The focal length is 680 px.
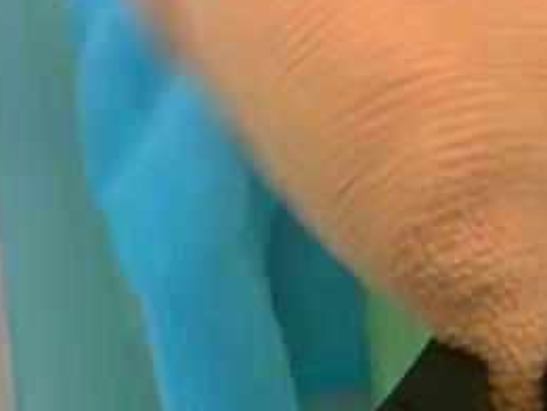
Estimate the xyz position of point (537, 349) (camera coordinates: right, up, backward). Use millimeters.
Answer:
(33, -18, -81)

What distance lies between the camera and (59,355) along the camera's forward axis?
288 millimetres

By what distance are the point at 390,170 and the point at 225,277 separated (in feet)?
0.439

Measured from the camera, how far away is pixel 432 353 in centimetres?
8.7

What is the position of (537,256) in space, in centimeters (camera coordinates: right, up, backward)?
(3.4, -0.7, -8.4)

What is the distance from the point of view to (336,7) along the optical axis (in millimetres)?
98

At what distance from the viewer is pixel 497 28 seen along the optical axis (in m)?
0.093

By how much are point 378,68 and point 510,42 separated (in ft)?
0.063

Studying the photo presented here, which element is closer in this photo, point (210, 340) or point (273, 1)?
point (273, 1)

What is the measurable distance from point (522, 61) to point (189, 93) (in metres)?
0.148

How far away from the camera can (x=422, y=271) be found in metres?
0.087

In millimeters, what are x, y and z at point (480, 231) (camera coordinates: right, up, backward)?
(27, -3, -85)

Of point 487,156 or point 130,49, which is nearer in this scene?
point 487,156

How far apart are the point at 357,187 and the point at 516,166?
0.072 feet

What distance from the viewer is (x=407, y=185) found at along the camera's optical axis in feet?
0.291

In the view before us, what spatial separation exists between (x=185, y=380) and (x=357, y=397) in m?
0.056

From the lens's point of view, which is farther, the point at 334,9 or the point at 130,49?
the point at 130,49

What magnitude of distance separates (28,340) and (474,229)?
24.3 centimetres

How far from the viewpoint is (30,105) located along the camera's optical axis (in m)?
0.304

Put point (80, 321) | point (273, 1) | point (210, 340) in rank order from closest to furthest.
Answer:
point (273, 1), point (210, 340), point (80, 321)

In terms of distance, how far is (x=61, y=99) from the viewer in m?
0.302

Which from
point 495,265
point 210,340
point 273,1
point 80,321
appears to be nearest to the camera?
point 495,265

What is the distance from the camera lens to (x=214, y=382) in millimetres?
215
